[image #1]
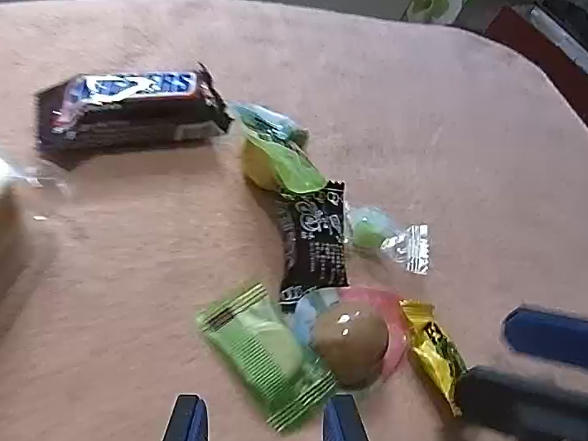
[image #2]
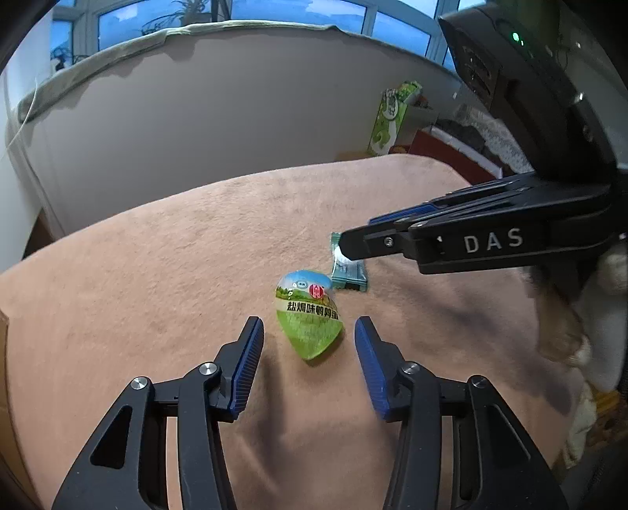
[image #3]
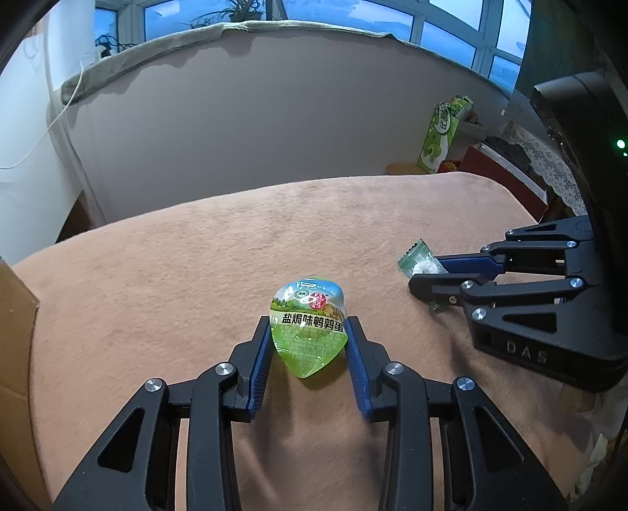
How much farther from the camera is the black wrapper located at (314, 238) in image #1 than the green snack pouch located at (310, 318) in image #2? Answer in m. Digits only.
0.062

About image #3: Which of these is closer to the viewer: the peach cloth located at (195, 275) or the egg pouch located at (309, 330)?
egg pouch

